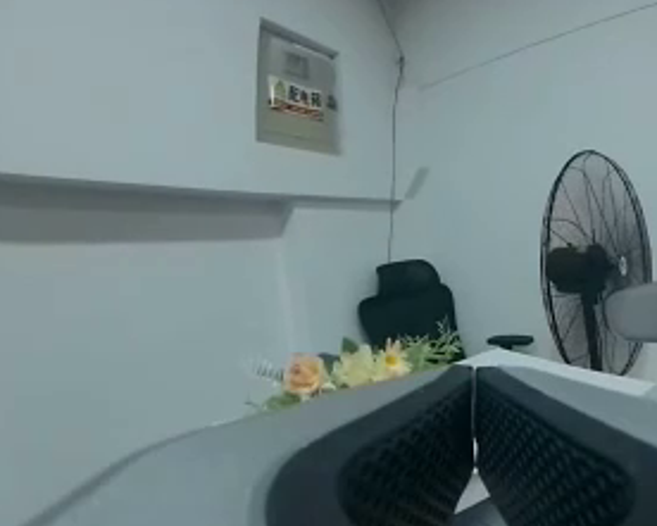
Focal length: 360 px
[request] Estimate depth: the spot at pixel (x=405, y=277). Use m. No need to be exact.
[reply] About 1.7 m from the camera.
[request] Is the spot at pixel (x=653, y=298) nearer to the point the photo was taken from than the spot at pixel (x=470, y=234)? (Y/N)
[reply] Y
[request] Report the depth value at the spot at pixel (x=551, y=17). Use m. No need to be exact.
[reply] That's 1.2 m.
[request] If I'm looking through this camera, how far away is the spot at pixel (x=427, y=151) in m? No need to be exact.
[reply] The camera is 1.9 m from the spot at pixel (x=427, y=151).
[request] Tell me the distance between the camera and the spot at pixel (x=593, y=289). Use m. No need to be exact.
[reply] Estimated at 1.0 m.
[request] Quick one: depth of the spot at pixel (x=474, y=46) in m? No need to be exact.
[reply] 1.6 m from the camera.
